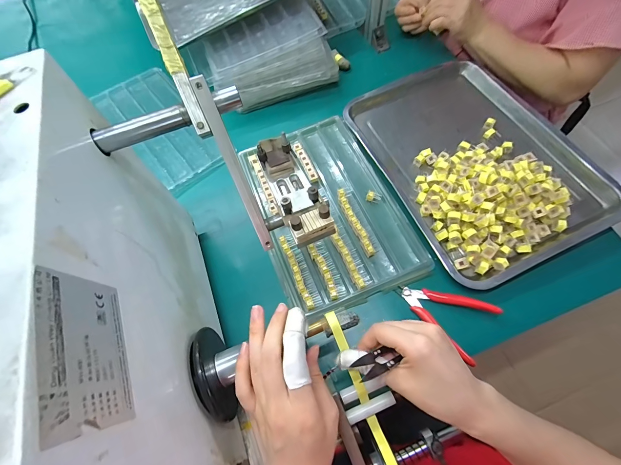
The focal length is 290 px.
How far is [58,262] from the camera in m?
0.155

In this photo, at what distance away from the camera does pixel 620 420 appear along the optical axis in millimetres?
1236

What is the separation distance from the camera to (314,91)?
579mm

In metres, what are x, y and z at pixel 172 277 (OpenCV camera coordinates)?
(-0.139, 0.045, 0.291)

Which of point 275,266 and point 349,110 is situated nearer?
point 275,266

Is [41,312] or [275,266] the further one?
[275,266]

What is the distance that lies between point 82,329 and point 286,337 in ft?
0.465

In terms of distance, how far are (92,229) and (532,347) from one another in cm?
184.8

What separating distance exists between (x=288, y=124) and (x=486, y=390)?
54.5cm

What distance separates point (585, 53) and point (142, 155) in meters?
0.755

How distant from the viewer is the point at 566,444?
26.8cm

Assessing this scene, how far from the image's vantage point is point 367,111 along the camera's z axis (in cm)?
52.8

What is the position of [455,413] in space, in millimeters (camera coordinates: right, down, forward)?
(123, 154, 246)

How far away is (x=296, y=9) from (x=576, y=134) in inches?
63.98

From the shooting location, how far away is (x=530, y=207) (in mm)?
417

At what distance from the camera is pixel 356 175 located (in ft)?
1.597

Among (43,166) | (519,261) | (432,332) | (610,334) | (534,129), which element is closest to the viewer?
(43,166)

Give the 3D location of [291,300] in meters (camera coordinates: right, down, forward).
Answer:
(-0.027, 0.097, 0.408)

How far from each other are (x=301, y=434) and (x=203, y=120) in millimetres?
275

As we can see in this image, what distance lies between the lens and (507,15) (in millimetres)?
520

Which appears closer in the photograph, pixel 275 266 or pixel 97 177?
pixel 97 177

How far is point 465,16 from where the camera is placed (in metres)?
0.489

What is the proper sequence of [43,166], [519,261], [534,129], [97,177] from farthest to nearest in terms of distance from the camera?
[534,129] → [519,261] → [97,177] → [43,166]
